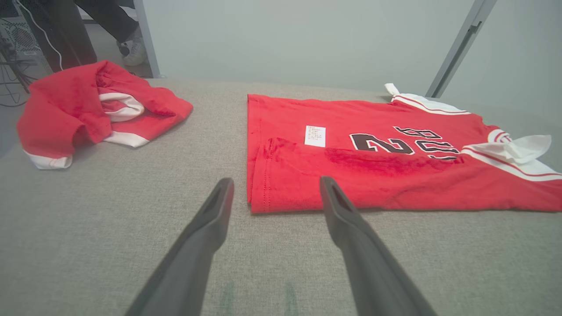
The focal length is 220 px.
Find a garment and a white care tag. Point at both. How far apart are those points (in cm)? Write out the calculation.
Garment: pixel (92, 104), depth ≈ 25.9 cm
White care tag: pixel (315, 134), depth ≈ 29.3 cm
Gap in the image plane ≈ 28.3 cm
Depth gap = 29.3 − 25.9 = 3.4 cm
Straight-line distance = √(gap in the image plane² + depth gap²) = √(28.3² + 3.4²) = 28.5 cm
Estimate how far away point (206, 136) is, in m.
0.284
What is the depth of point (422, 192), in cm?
22.5
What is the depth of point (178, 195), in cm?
21.8
